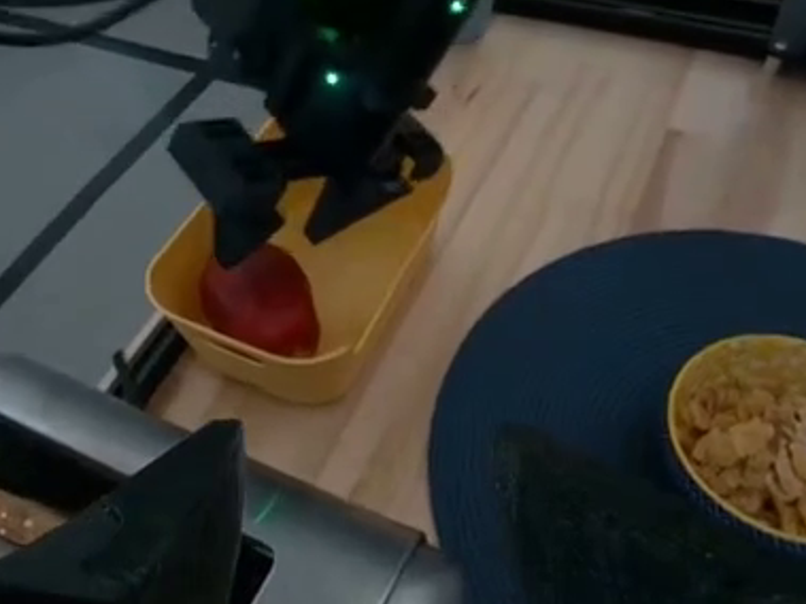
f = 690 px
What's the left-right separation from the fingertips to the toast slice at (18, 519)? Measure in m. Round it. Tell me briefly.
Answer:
Estimate: 0.11 metres to the left.
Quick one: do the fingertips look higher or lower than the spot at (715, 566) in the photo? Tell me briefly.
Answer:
The fingertips are higher in the photo.
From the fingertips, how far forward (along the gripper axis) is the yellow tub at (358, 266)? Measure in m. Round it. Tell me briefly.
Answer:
Roughly 0.40 metres ahead of the tips.
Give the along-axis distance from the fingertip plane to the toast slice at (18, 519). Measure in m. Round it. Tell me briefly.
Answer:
About 0.09 metres, forward only.
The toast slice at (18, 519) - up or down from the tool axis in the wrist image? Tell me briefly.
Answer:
Needs to go down.
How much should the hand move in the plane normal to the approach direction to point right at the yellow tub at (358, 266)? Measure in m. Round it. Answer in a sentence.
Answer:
Move the gripper 0.02 metres to the right and 0.07 metres down.
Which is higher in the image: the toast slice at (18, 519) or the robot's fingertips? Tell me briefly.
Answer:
In the image, the robot's fingertips appear higher than the toast slice at (18, 519).
